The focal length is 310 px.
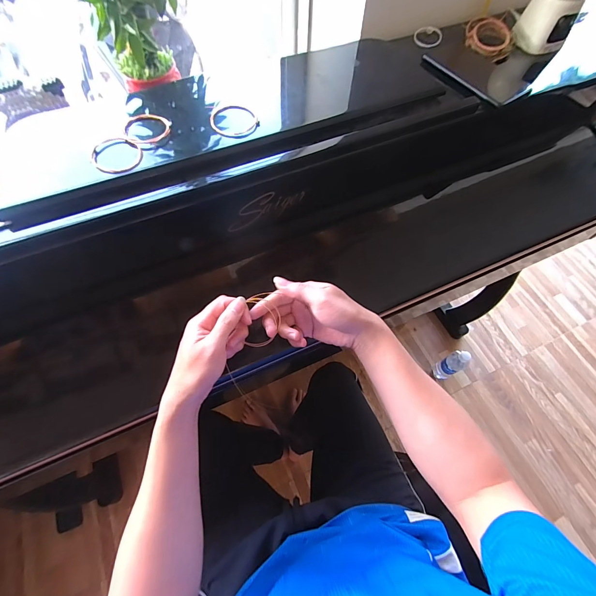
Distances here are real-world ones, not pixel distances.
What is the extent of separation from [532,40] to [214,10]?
1.084m

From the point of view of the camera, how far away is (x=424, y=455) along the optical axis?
374mm

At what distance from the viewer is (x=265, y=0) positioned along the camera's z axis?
111.6 centimetres

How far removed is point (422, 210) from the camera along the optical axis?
4.173ft

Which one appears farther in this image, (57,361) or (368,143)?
(57,361)

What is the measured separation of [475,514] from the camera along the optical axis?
1.143 ft

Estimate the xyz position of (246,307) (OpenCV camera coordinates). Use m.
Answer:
(-0.061, 0.012, 0.368)

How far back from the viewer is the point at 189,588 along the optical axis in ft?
1.088

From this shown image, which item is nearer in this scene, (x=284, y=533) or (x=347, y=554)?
(x=347, y=554)

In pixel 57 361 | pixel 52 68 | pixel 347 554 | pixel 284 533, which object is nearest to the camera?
pixel 347 554

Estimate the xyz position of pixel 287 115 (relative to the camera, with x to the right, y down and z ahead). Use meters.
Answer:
(-0.028, -0.477, 0.814)

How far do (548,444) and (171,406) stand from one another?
4.265 feet

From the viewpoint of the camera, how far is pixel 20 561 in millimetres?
954

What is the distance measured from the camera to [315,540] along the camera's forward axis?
0.445 metres

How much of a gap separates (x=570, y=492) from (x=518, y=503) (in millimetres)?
1032

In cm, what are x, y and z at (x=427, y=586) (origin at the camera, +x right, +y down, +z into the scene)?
(12.7, 28.4, 30.6)

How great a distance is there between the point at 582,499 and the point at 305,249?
1296mm

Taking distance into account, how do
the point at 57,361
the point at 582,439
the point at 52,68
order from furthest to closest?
the point at 57,361 → the point at 52,68 → the point at 582,439

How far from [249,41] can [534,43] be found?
3.464 ft

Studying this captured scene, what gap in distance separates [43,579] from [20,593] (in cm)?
6.8

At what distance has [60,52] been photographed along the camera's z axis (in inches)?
50.96

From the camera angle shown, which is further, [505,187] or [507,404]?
[507,404]

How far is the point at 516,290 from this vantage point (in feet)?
4.325
